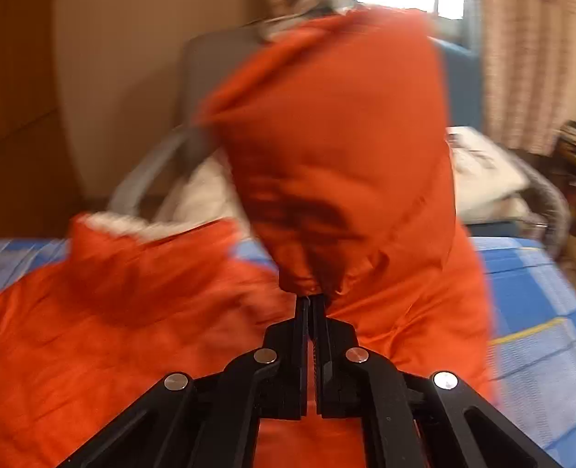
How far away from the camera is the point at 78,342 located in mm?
238

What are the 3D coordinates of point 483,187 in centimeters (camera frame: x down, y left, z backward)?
(-12.3, -52.1, -61.7)

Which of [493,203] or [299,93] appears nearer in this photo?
[299,93]

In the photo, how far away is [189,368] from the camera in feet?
0.759

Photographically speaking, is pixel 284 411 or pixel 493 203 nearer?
pixel 284 411

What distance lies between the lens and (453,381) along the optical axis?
2.38 inches

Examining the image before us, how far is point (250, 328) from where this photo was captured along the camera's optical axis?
0.261m

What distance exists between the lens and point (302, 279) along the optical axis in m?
0.112

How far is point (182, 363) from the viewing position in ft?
0.771

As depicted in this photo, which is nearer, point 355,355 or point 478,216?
point 355,355

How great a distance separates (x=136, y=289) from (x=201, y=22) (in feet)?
3.906

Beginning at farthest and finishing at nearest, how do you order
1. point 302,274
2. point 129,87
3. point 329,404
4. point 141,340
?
1. point 129,87
2. point 141,340
3. point 302,274
4. point 329,404

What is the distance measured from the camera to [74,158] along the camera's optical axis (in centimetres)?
129.0

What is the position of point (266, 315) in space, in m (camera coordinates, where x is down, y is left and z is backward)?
(0.080, 0.022, -0.271)

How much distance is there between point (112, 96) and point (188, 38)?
19.41 inches

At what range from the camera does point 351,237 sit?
99 millimetres

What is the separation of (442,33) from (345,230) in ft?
4.749

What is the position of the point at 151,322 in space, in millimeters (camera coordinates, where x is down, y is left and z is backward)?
(96, 150, -272)

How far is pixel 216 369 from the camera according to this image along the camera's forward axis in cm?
22.8

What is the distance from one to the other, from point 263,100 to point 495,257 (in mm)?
449

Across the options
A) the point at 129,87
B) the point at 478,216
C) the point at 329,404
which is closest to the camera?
the point at 329,404

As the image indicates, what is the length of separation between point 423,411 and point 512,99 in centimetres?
143.1

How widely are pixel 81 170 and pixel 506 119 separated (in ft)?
7.501
